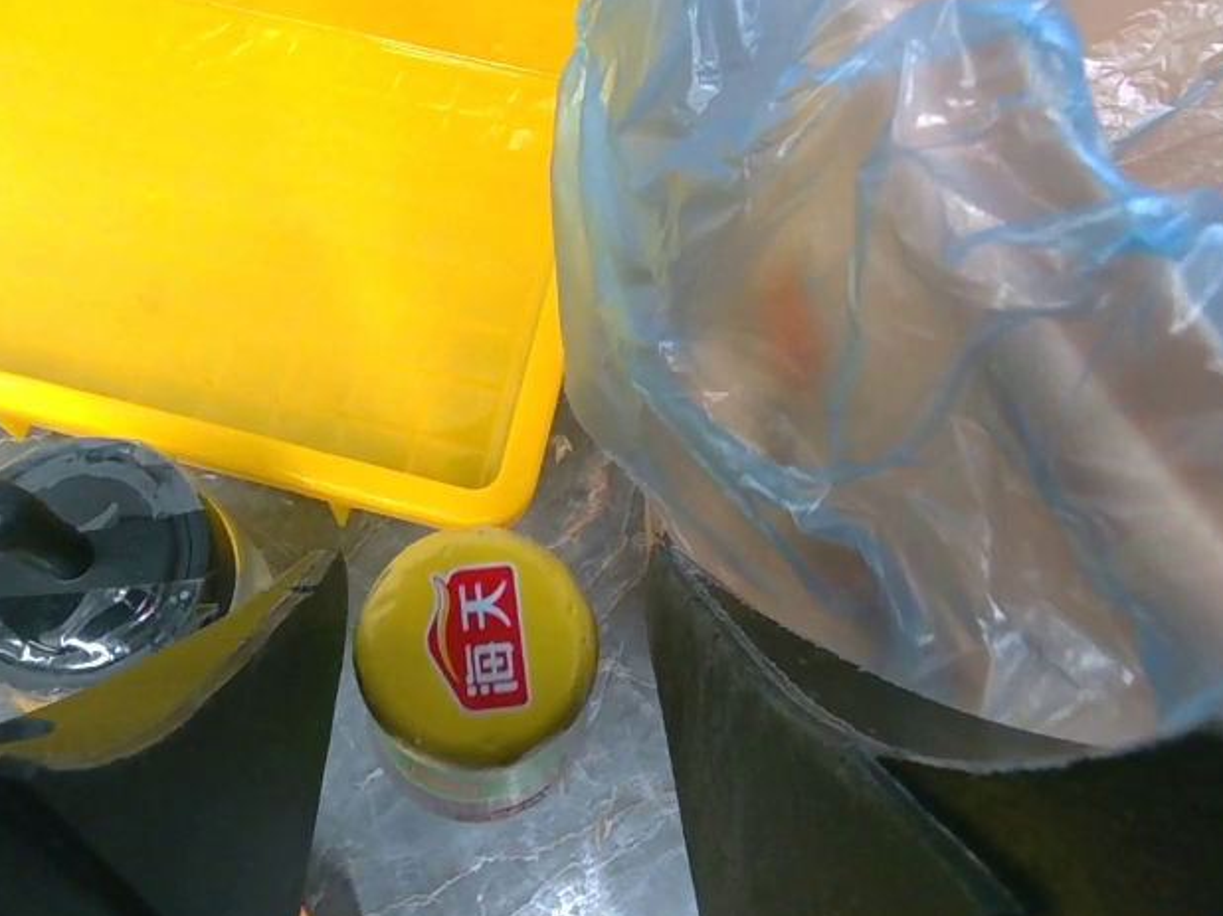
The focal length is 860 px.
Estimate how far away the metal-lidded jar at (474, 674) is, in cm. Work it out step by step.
Actual span ≈ 3.1 cm
Edges: (357, 674), (594, 674)
Span in the image = 594 - 357 = 237 px
Distance = focal length * actual span / span in the image = 860 * 3.1 / 237 = 11.2 cm
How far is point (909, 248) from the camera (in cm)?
7.7
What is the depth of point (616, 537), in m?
0.317
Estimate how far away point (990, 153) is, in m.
0.073
